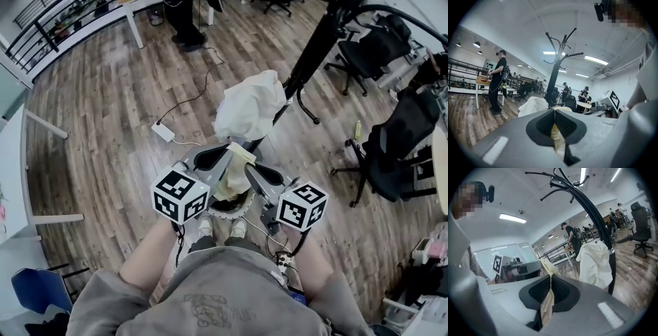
> Who's farther from the camera here, the surface at (516, 57) or the surface at (533, 48)?
I think the surface at (533, 48).
> the surface at (587, 84) or the surface at (556, 101) nearer to camera
Should be the surface at (556, 101).
> Work out how far the surface at (587, 84) is from the surface at (569, 89).
3.33 metres
> In this picture, how far from the camera is the surface at (569, 89)?
About 2.95 metres.
> Can you measure the surface at (556, 101) to the surface at (532, 63)?
My estimate is 3.14 metres.
> Give me the range from the camera to the surface at (532, 63).
The depth is 3.36 metres.
> Find the distance between the surface at (574, 91) and the camera.
Maybe 5.01 metres.
> Roughly how far is the surface at (516, 57) from the surface at (574, 91) in the actual scene?
Best guess: 5.59 metres.
